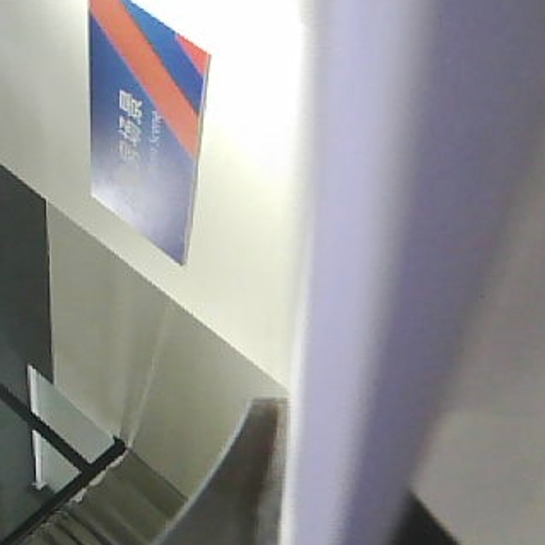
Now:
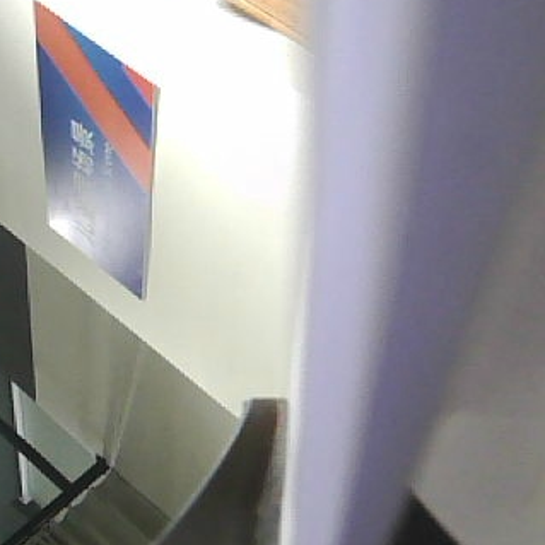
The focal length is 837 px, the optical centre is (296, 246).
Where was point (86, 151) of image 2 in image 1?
[133, 120]
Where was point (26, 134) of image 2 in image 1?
[73, 105]
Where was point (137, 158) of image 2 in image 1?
[185, 125]
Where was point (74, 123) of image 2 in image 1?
[123, 93]
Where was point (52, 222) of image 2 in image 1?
[95, 192]
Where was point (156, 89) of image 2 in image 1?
[208, 57]
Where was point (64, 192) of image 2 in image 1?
[108, 161]
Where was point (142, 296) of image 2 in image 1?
[183, 262]
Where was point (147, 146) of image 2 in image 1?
[196, 113]
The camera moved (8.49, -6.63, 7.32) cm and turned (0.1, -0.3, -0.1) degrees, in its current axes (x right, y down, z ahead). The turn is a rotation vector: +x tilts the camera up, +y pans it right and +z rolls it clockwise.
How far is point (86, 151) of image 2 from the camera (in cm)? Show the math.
Same point in image 1: (133, 120)
Lens distortion: small
Corrected for the turn = (133, 120) rotated by (-0.1, 0.3, 0.1) degrees = (138, 121)
Disparity in x = 138 - 86 = 52 px
Pixels from centre = 138 - 296 = -158 px
Depth = (focal length × move right - pixels from centre × move ahead) / disparity = (837 × 8.49 - (-158) × 7.32) / 52 = (7106.13 - (-1156.56)) / 52 = 8262.69 / 52 = 158.9 cm
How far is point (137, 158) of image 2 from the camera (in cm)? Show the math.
Same point in image 1: (185, 125)
Lens distortion: small
Corrected for the turn = (185, 125) rotated by (-0.1, 0.3, 0.1) degrees = (190, 126)
Disparity in x = 190 - 137 = 53 px
Pixels from centre = 190 - 296 = -106 px
Depth = (focal length × move right - pixels from centre × move ahead) / disparity = (837 × 8.49 - (-106) × 7.32) / 53 = (7106.13 - (-775.92)) / 53 = 7882.05 / 53 = 148.7 cm
